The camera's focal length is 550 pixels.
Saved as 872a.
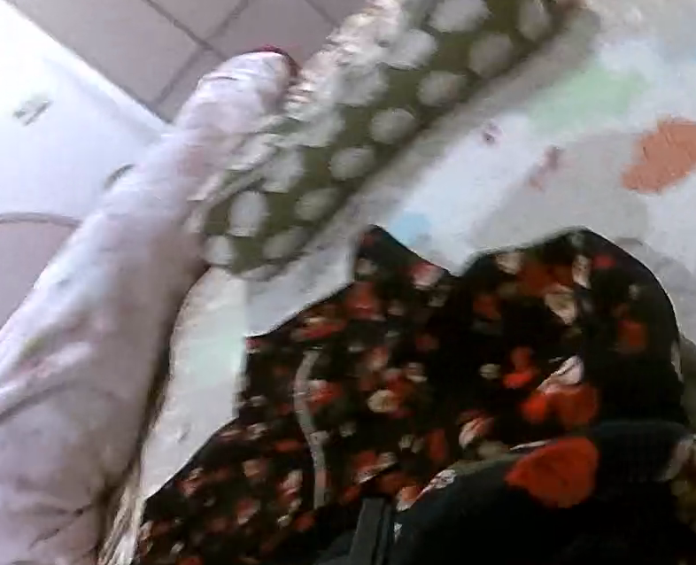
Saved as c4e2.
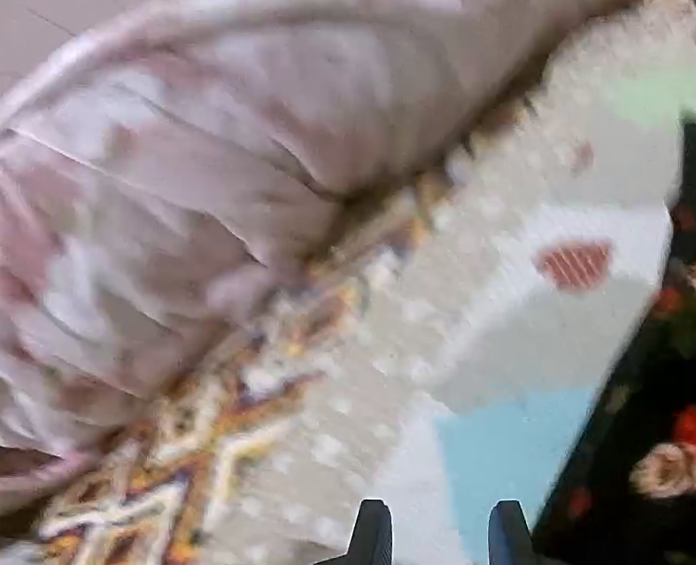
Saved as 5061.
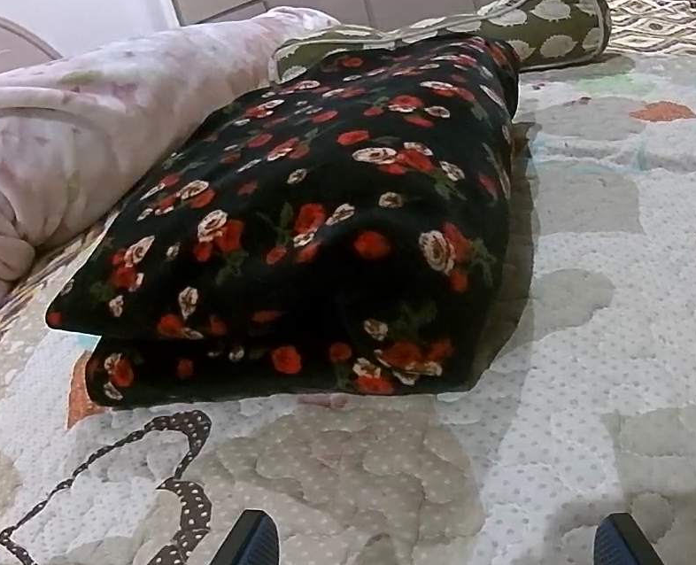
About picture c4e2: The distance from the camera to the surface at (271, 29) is 41.3 centimeters.
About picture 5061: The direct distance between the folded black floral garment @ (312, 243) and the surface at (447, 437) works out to 8.3 centimeters.
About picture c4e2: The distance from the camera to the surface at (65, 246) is 42.0 centimeters.
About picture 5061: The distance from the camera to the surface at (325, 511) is 17.6 centimeters.
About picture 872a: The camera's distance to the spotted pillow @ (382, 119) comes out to 45.5 centimeters.
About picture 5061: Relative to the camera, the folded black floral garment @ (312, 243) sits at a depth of 18.8 centimeters.
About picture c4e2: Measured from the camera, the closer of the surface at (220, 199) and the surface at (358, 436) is the surface at (358, 436).
